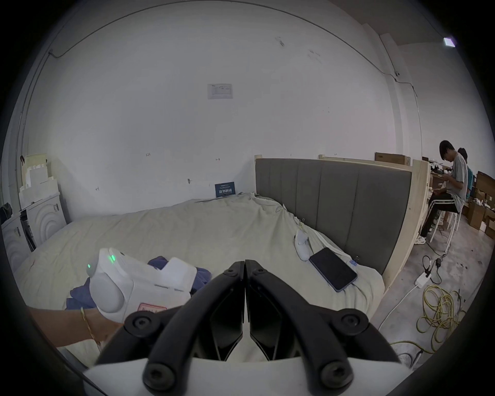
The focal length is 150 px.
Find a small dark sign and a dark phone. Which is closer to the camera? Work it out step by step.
Small dark sign: at (225, 189), depth ≈ 131.0 cm
Dark phone: at (329, 264), depth ≈ 37.4 cm
Depths: 37.4 < 131.0
Answer: dark phone
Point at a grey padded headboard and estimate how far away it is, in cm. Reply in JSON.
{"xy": [353, 202], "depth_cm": 36.4}
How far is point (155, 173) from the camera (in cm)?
108.3
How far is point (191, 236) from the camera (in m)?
0.622
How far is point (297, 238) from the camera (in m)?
0.486
